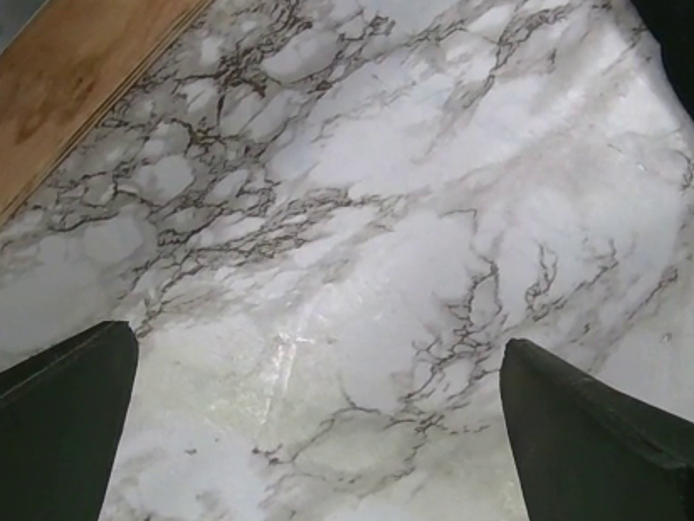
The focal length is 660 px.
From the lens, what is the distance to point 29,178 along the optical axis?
33.6 cm

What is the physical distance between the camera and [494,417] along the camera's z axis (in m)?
0.31

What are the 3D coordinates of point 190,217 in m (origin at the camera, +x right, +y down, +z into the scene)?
(-0.080, -0.022, 0.336)

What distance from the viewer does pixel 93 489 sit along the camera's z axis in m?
0.13

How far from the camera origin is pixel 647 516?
0.08m

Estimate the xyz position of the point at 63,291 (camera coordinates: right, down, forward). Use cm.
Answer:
(-14.9, 1.6, 34.1)

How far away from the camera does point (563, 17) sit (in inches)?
12.71

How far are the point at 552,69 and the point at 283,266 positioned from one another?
16.2cm

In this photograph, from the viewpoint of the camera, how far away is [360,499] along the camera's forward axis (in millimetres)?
314

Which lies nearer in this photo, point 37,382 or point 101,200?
point 37,382

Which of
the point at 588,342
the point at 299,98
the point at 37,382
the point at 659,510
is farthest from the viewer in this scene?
the point at 299,98

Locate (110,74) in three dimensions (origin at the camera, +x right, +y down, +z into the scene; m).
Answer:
(-0.121, -0.095, 0.335)

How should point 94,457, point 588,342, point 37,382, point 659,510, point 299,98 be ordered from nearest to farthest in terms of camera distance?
point 659,510 → point 37,382 → point 94,457 → point 588,342 → point 299,98

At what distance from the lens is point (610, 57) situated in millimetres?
319

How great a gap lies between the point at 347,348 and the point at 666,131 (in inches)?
7.19

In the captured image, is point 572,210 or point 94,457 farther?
point 572,210

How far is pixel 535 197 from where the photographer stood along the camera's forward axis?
1.040 feet

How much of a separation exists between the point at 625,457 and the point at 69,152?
1.082ft

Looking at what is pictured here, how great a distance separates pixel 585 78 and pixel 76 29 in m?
0.26

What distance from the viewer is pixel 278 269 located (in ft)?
1.08

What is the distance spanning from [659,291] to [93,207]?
0.931 feet
